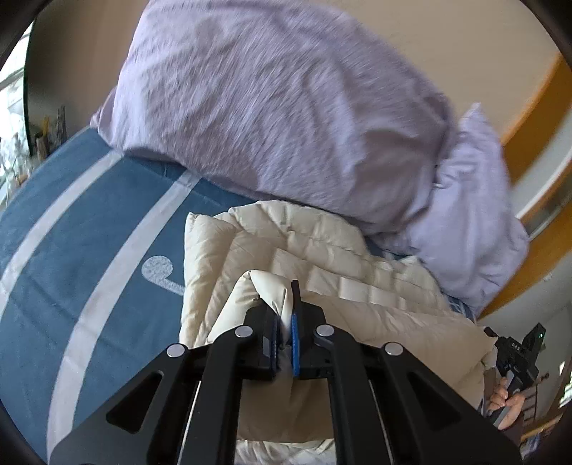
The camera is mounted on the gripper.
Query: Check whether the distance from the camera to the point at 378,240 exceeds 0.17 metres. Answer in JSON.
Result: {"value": true}
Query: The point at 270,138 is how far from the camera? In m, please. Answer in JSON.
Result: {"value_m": 0.245}
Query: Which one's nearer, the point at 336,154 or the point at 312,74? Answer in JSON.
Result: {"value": "point at 312,74"}
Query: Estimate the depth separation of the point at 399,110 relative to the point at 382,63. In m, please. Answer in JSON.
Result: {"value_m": 0.040}
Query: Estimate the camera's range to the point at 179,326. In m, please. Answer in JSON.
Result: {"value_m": 0.182}
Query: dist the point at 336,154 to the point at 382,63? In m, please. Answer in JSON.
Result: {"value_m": 0.148}
